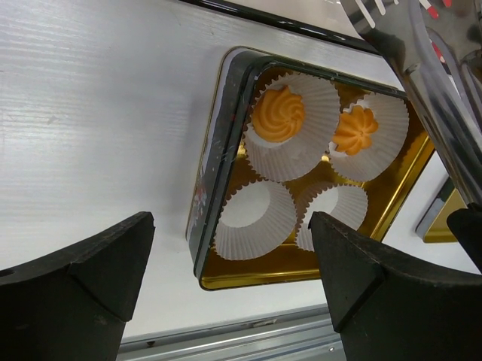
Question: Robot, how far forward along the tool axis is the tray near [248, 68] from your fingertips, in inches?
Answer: 2.6

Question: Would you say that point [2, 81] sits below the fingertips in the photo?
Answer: no

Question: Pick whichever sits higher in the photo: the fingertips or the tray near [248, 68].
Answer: the tray near [248, 68]

